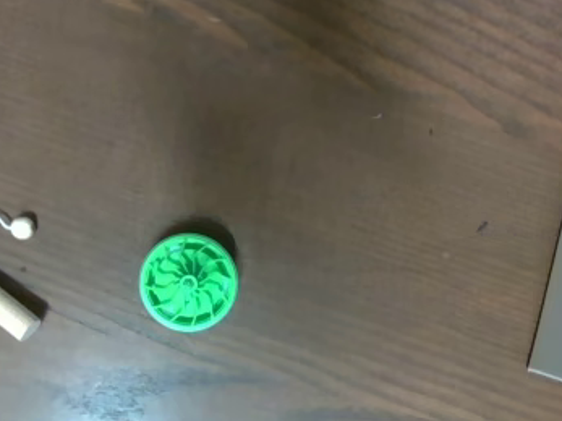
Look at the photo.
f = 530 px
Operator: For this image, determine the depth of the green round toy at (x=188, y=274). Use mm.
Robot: 276
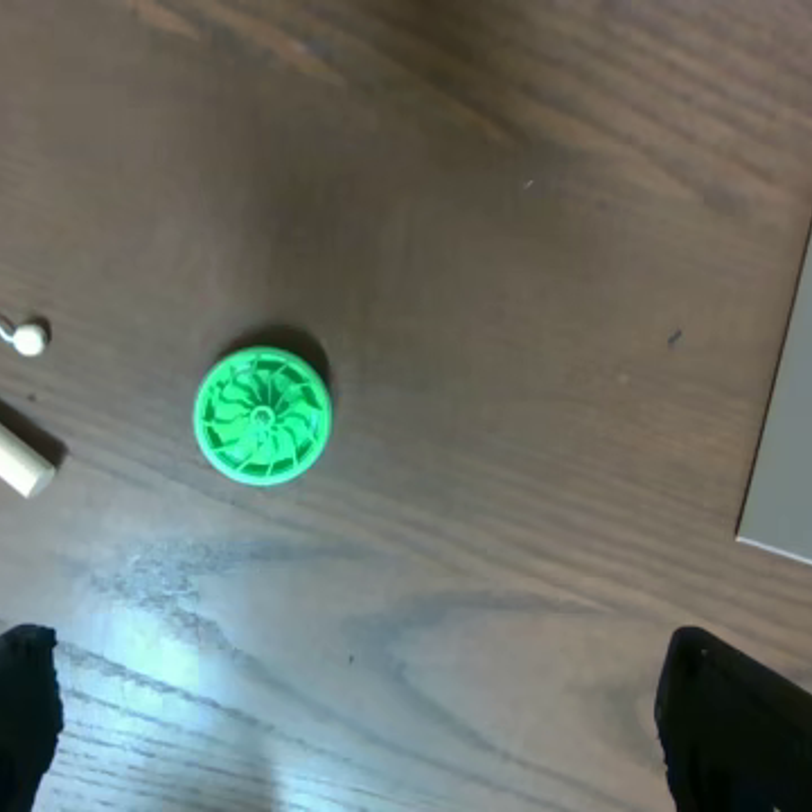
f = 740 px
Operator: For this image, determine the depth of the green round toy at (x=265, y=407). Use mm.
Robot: 274
